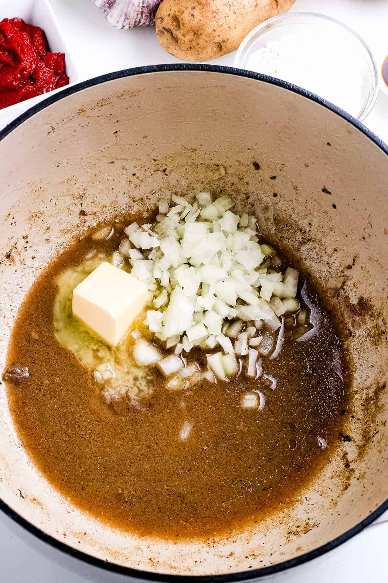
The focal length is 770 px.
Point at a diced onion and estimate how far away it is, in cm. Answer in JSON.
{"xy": [208, 287], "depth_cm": 49.4}
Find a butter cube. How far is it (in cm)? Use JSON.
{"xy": [109, 301], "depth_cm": 47.1}
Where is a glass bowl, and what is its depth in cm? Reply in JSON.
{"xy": [329, 34], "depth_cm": 54.1}
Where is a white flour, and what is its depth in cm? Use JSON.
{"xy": [313, 67], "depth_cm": 52.6}
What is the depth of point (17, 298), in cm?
50.3
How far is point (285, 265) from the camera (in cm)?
52.0
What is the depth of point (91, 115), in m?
0.463
